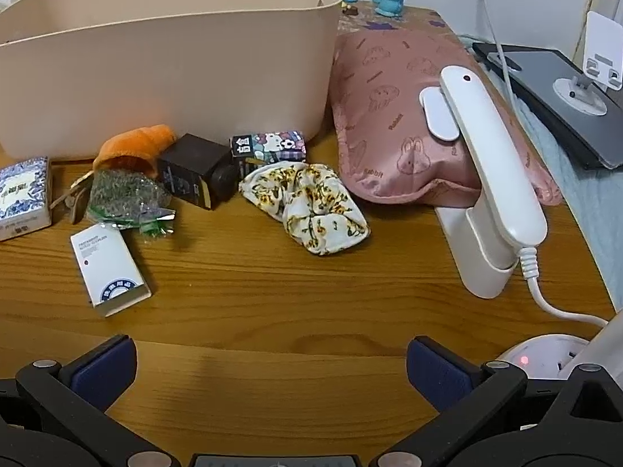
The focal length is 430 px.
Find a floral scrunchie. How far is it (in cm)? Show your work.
Pixel: (308, 206)
Edges: (286, 230), (335, 172)
Apparent span = √((335 − 286)² + (230 − 172)²) = 76 px
Real span ≈ 4.9 cm
Distance = focal length × real span ÷ apparent span = 430 × 4.9 ÷ 76 = 27.7 cm
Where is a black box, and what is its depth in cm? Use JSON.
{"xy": [195, 175], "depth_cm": 26.6}
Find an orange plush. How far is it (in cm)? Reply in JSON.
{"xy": [135, 146], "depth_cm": 26.3}
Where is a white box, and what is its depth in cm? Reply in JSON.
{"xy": [109, 269], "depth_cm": 23.2}
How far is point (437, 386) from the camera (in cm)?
11.0
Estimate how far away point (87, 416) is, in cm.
6.8
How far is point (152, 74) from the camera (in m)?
0.254
